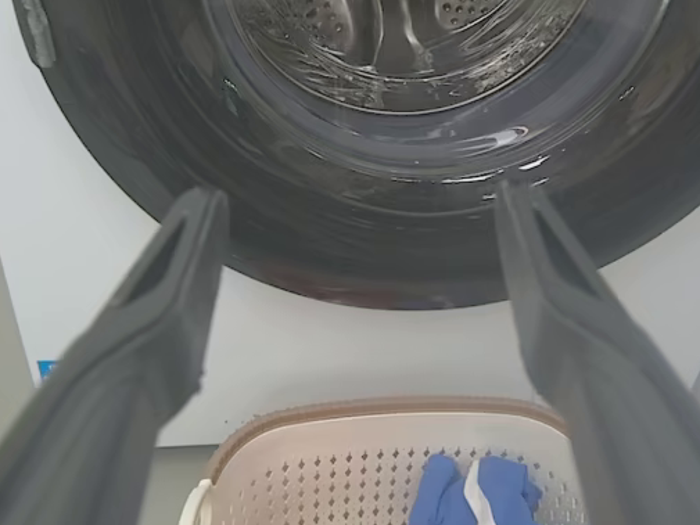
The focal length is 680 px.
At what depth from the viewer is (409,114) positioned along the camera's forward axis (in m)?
0.506

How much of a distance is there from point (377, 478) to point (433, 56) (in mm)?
347

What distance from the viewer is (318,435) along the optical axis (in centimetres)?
56.2

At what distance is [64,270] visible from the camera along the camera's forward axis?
532mm

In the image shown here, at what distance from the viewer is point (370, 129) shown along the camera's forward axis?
1.674 feet

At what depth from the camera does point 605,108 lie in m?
0.454

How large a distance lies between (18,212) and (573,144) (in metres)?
0.396

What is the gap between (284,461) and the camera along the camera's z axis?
563mm

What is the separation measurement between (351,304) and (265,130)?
144mm

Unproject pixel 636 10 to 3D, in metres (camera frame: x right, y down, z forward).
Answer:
(0.195, -0.171, 0.436)

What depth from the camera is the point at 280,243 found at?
19.16 inches

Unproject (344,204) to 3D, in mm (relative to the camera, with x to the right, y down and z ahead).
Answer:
(-5, -42, 484)

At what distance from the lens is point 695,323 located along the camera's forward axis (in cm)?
61.7

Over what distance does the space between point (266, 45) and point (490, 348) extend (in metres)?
0.327

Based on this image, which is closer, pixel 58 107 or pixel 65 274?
pixel 58 107

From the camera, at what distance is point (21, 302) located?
0.549 meters

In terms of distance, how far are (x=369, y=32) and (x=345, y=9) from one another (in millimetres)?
24

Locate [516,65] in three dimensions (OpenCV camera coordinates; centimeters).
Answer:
(12.1, -14.5, 48.4)

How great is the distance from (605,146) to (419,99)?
0.138 meters

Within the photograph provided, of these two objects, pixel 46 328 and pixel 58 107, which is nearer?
pixel 58 107
